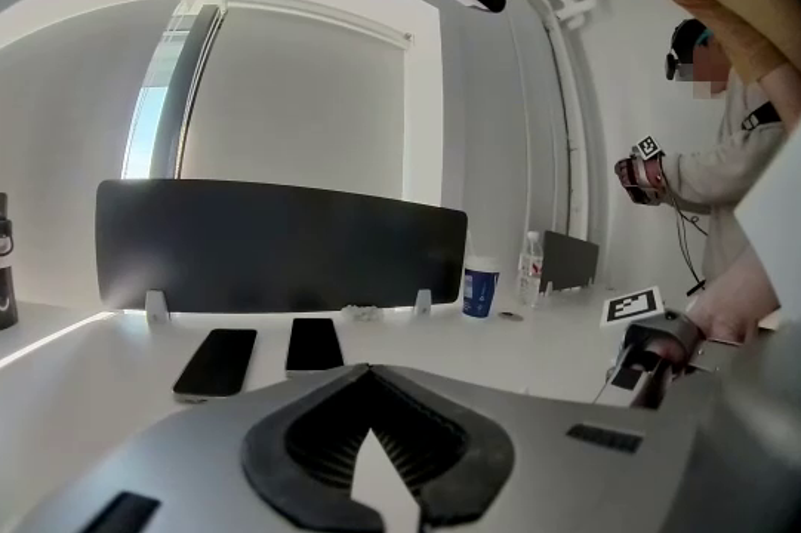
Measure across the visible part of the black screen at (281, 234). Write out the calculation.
Real size ≈ 23.3 cm
Edges: (281, 185), (281, 313)
Size in the image = 313 − 185 = 128 px
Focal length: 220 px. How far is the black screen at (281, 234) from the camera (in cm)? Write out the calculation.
Distance = focal length × real size ÷ size in the image = 220 × 23.3 ÷ 128 = 40.0 cm
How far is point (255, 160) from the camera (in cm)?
56.0
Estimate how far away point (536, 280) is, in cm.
56.4
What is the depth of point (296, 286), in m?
0.40
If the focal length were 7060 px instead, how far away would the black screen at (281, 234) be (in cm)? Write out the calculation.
Distance = focal length × real size ÷ size in the image = 7060 × 23.3 ÷ 128 = 1285.1 cm
